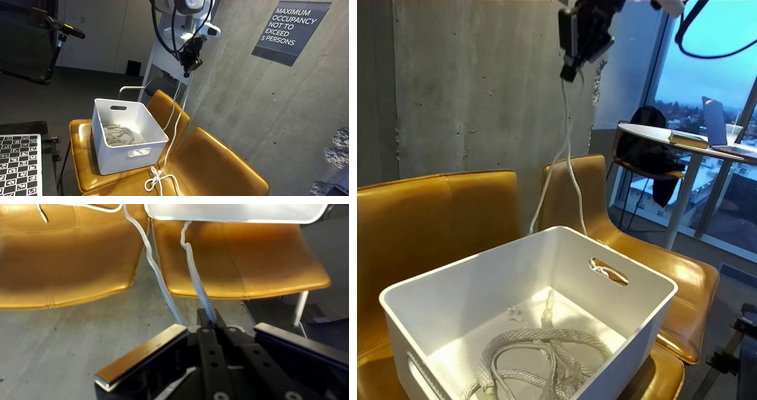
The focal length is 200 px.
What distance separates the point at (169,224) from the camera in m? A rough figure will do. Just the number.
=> 0.55
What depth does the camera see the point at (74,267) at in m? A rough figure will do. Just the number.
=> 0.46
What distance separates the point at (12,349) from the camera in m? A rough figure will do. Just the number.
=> 0.46
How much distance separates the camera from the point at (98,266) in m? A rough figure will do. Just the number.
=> 0.44
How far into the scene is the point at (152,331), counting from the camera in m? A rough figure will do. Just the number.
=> 0.48
